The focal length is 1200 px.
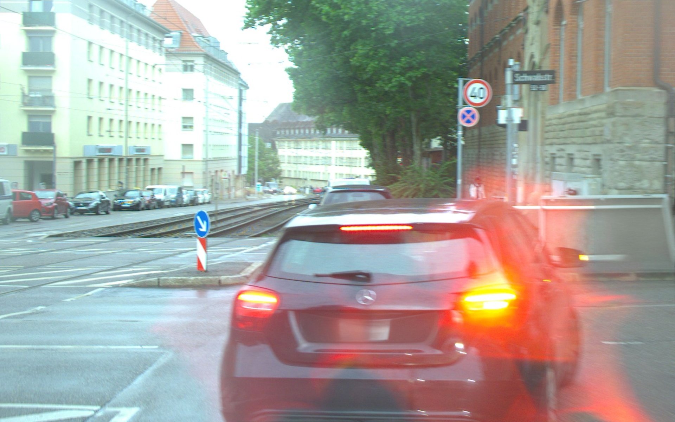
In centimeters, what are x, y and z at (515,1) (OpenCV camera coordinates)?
(861, -975, 5763)

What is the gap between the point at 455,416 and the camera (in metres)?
5.76

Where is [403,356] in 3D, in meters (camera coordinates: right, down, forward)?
(0.33, 0.72, 5.80)

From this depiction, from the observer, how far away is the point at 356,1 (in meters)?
48.1

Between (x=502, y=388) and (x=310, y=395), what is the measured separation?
93 cm

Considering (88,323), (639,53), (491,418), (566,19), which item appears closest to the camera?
(491,418)

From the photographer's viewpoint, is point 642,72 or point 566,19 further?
point 566,19

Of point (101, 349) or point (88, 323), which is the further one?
point (88, 323)

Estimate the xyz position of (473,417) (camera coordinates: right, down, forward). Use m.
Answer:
(0.65, 0.99, 5.71)

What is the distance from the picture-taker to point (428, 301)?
228 inches

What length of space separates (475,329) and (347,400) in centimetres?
71

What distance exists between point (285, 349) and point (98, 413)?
265 cm

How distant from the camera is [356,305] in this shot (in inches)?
230

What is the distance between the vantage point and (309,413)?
19.2ft

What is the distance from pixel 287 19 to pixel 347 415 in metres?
55.6

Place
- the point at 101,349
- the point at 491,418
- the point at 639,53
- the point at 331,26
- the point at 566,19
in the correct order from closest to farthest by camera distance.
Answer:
the point at 491,418 < the point at 101,349 < the point at 639,53 < the point at 566,19 < the point at 331,26

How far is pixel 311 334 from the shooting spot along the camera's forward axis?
5.90m

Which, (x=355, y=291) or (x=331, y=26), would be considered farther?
(x=331, y=26)

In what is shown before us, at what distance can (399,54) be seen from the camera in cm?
4841

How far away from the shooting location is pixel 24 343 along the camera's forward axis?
1182 centimetres

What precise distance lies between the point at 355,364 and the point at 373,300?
0.32 m

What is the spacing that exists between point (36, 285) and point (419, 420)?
13189 mm

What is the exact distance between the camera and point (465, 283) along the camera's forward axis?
5852 mm
